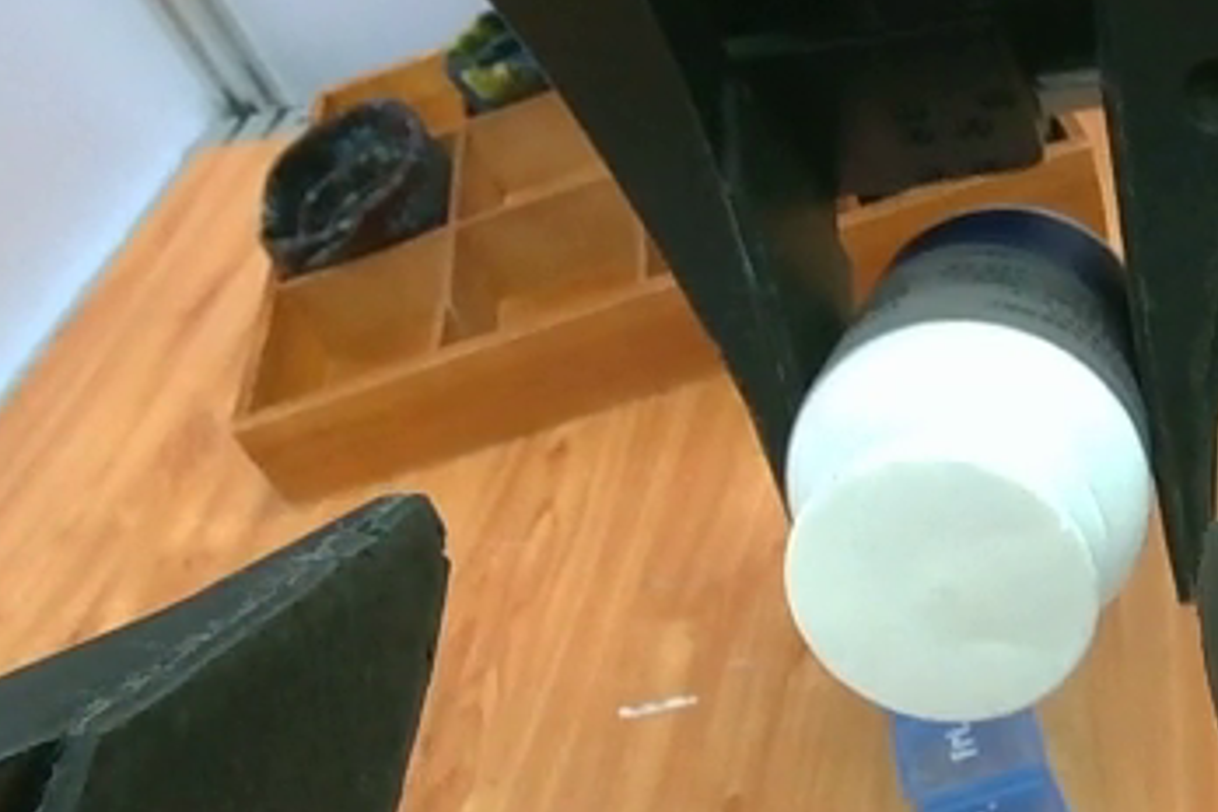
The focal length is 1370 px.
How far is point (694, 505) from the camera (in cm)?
49.6
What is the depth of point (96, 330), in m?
0.710
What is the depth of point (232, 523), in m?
0.564
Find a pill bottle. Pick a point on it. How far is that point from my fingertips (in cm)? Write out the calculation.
Where the fingertips would meet: at (798, 533), depth: about 14.9 cm
Pill bottle: at (967, 470), depth: about 16.0 cm
Forward = object depth - fingertip depth = 16.0 - 14.9 = 1.1 cm
Right of the fingertips: about 2.0 cm
Down from the fingertips: about -0.6 cm
Total distance = sqrt(forward^2 + right^2 + down^2) = sqrt(1.1^2 + 2.0^2 + (-0.6)^2) = 2.4 cm
